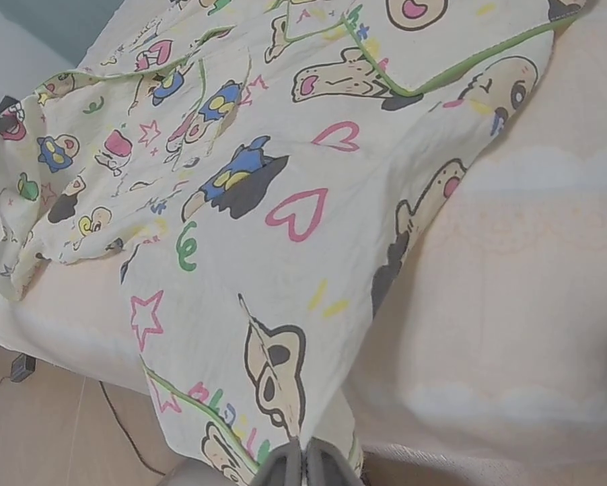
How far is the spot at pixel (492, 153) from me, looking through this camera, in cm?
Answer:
11.0 centimeters, roughly.
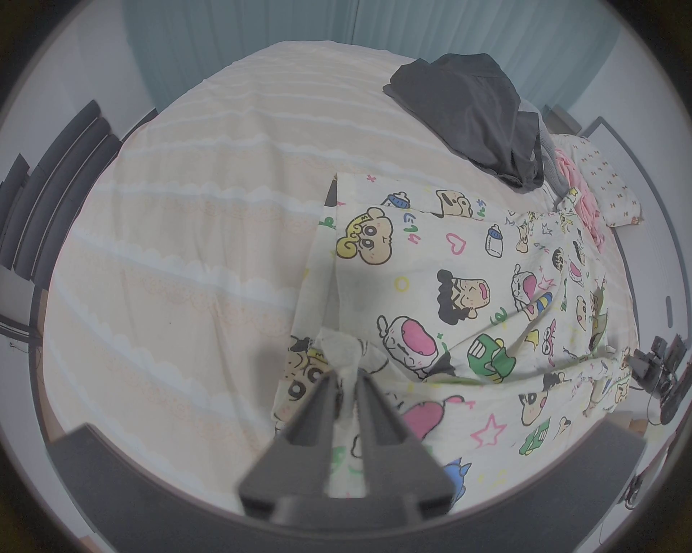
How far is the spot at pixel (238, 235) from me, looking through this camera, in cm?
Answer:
13.2 centimeters, roughly.
